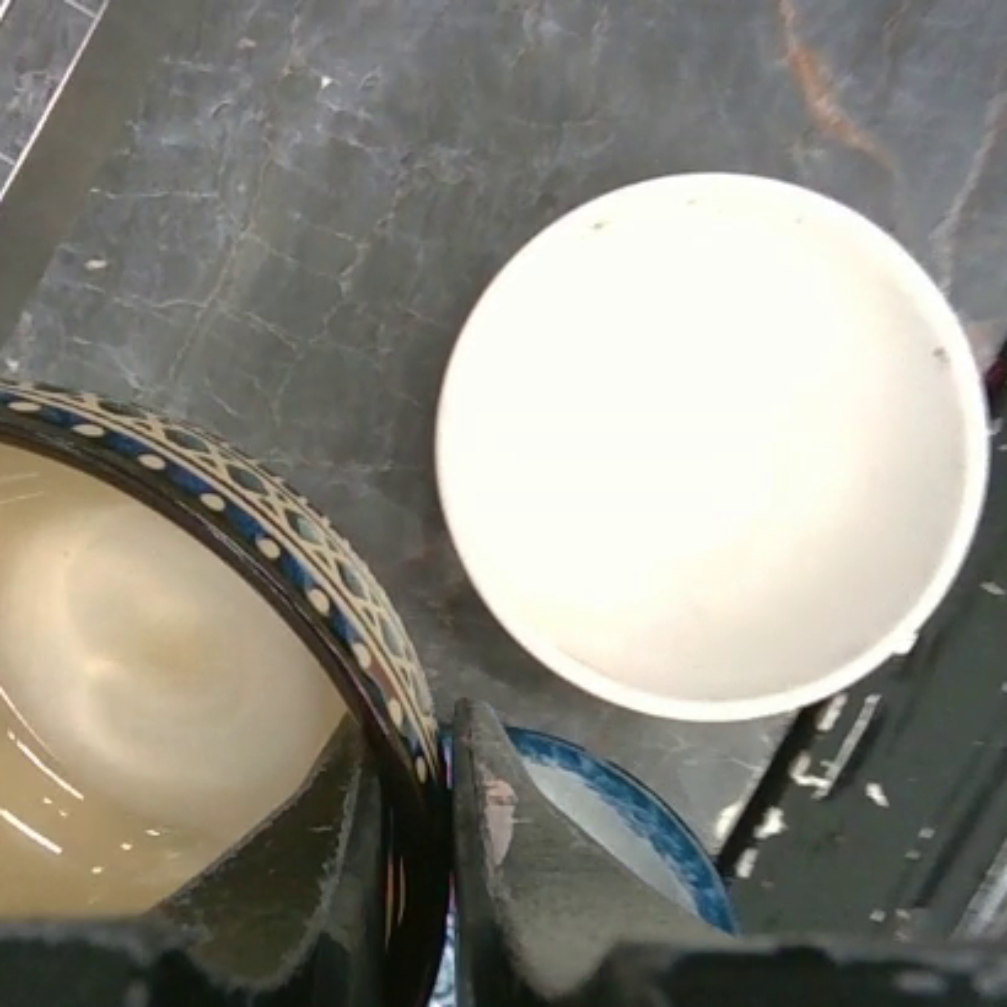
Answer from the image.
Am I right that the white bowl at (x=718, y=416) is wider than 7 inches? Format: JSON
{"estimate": false}
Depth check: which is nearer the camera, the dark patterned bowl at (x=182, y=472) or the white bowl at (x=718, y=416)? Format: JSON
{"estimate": "dark patterned bowl"}
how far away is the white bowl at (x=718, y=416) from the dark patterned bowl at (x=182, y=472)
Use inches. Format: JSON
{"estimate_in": 7.0}
